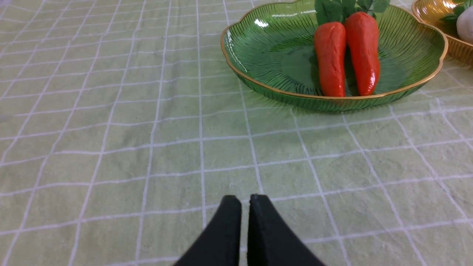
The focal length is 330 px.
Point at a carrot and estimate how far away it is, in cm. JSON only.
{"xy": [360, 24], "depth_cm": 39.2}
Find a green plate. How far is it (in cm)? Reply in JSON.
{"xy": [266, 43], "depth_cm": 44.5}
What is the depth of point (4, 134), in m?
0.348
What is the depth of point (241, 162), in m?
0.298
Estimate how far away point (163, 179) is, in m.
0.288
